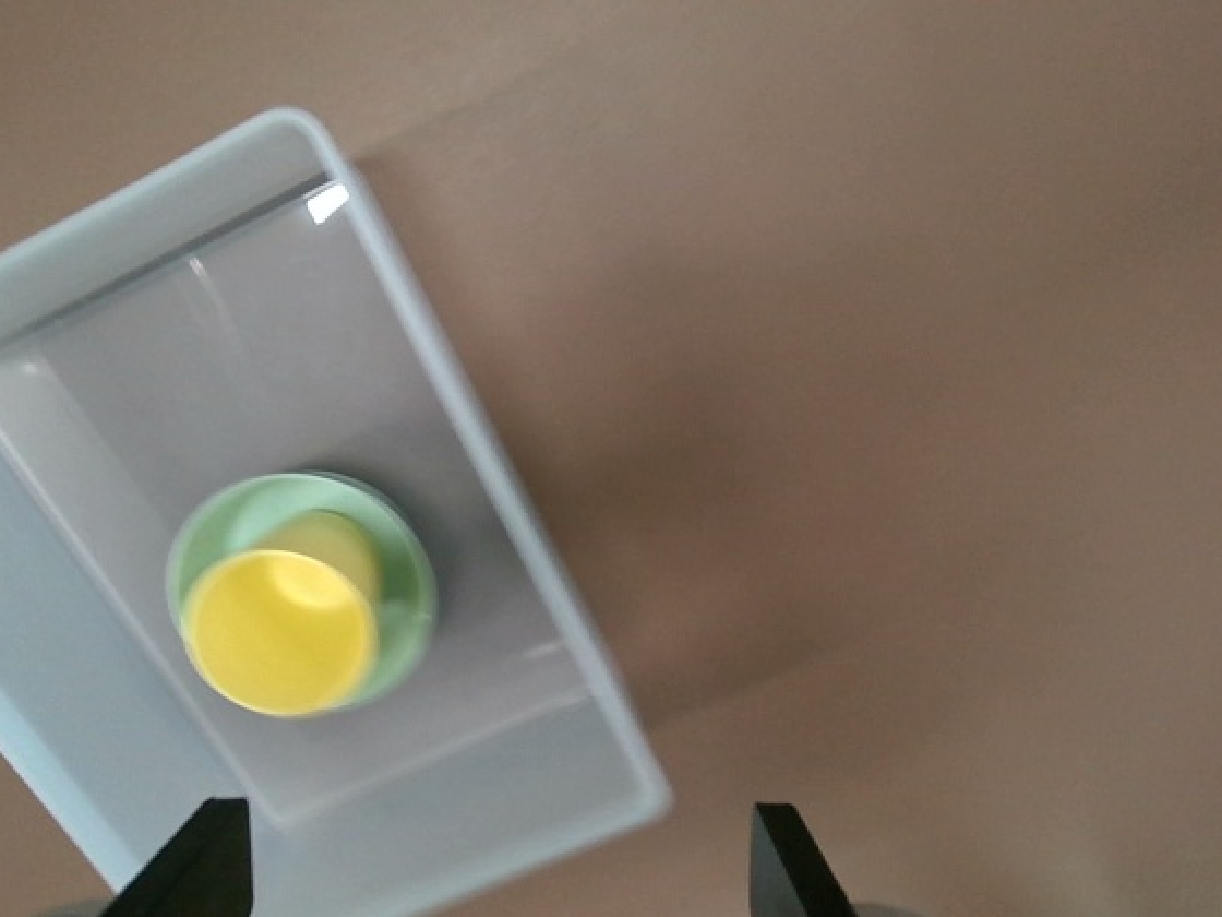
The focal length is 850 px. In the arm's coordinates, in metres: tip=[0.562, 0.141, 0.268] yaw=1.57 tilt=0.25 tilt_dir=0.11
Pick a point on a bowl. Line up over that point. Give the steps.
Bowl: at (404, 568)
Spot straight below the gripper: (517, 502)
Error right in the image ~ -0.057 m
Error up in the image ~ -0.053 m
Image right, in the arm's axes = (cos(yaw), sin(yaw)) = (cos(1.57), sin(1.57)) = (0.001, 1.000)
Image up, in the arm's axes = (-sin(yaw), cos(yaw)) = (-1.000, 0.001)
Move = error right * image right + error up * image up = -0.057 * (0.001, 1.000) + (-0.053) * (-1.000, 0.001) = (0.053, -0.057) m
Goal = tip + move = (0.562, 0.141) + (0.053, -0.057) = (0.615, 0.084) m
Length of the move = sqrt(0.053**2 + (-0.057)**2) = 0.078 m
Already lined up (within 0.02 m)? 0.078 >= 0.02, so no
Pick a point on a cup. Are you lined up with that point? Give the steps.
Cup: at (280, 629)
Spot straight below the gripper: (517, 502)
Error right in the image ~ -0.102 m
Error up in the image ~ -0.055 m
Image right, in the arm's axes = (cos(yaw), sin(yaw)) = (cos(1.57), sin(1.57)) = (0.001, 1.000)
Image up, in the arm's axes = (-sin(yaw), cos(yaw)) = (-1.000, 0.001)
Move = error right * image right + error up * image up = -0.102 * (0.001, 1.000) + (-0.055) * (-1.000, 0.001) = (0.055, -0.102) m
Goal = tip + move = (0.562, 0.141) + (0.055, -0.102) = (0.617, 0.039) m
Length of the move = sqrt(0.055**2 + (-0.102)**2) = 0.116 m
Lined up (within 0.02 m)? 0.116 >= 0.02, so no
